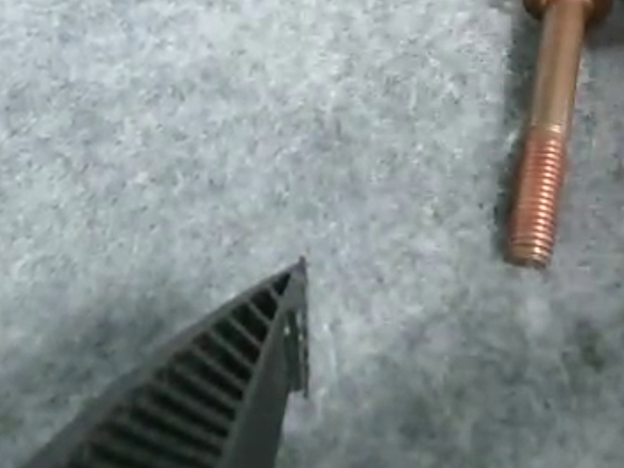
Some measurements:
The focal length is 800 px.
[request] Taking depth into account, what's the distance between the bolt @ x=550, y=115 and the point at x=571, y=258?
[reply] Approximately 0.032 m
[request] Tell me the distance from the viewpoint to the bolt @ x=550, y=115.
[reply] Approximately 0.172 m
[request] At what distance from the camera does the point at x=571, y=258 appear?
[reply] Approximately 0.166 m
